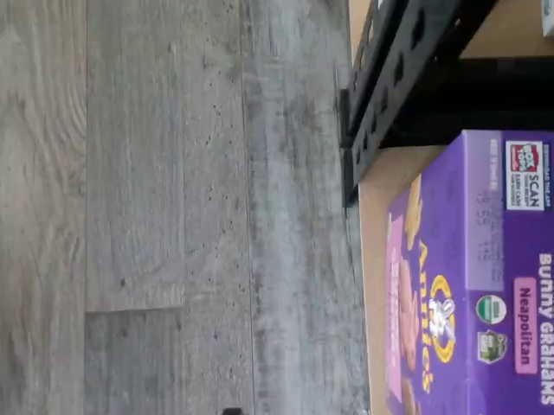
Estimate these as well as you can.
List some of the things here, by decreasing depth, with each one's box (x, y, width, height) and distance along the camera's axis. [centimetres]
- black metal shelf rack: [338, 0, 216, 205], 21.0 cm
- purple cracker box: [386, 131, 168, 284], 18.3 cm

